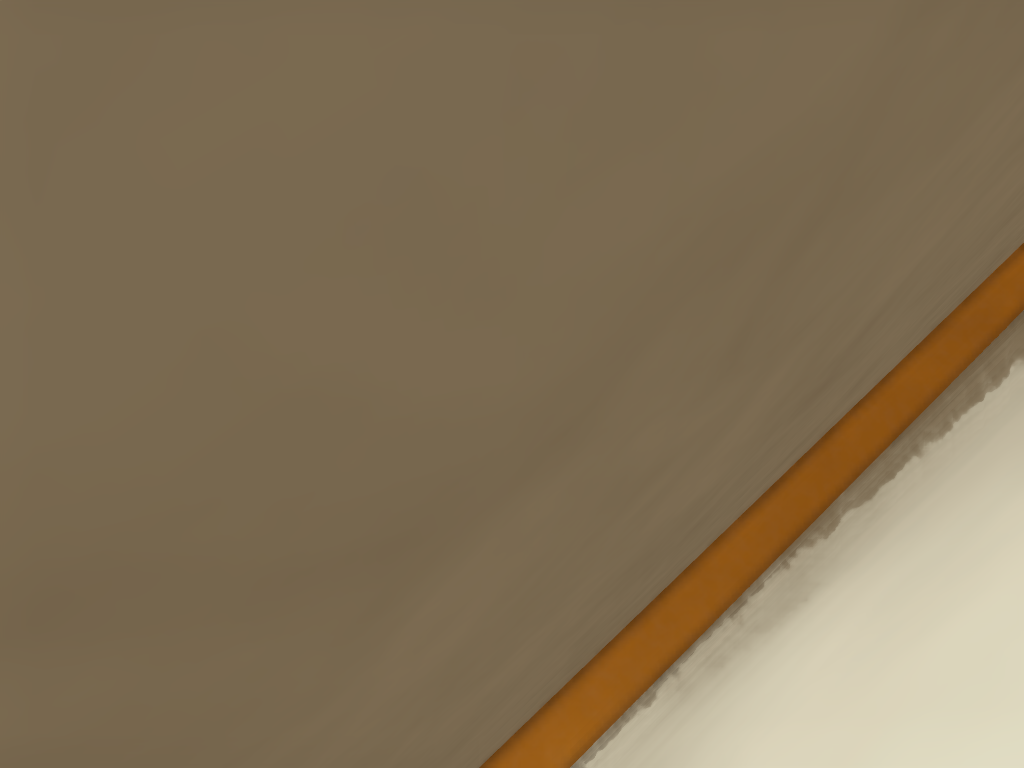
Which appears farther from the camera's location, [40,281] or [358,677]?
[358,677]

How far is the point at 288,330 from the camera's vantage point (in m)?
0.234

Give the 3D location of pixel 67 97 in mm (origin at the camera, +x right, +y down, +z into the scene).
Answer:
(-83, -54, 142)

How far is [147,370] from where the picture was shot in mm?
205

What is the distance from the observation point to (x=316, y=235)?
8.42 inches

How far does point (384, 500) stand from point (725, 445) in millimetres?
822

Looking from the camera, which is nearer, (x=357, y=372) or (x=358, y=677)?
(x=357, y=372)

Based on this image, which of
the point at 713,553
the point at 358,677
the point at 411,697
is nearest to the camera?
the point at 358,677

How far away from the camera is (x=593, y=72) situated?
0.251 m

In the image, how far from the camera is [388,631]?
1.802ft

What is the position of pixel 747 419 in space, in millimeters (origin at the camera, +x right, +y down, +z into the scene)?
(335, 51, 1080)

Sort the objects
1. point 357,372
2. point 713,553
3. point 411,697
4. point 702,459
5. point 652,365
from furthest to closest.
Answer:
point 713,553, point 702,459, point 411,697, point 652,365, point 357,372

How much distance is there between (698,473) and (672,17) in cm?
92.1

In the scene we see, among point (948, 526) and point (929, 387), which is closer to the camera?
point (948, 526)

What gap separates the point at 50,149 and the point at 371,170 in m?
0.083

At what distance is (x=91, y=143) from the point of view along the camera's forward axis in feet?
0.497

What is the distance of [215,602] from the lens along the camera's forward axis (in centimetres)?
32.8

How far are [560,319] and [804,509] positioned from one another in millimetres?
2496

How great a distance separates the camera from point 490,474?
46.4 centimetres

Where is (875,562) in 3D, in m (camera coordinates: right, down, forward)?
(0.175, 0.086, 0.366)

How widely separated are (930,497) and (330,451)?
310 mm

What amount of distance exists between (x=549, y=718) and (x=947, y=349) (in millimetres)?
2007

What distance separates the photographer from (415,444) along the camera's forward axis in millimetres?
358
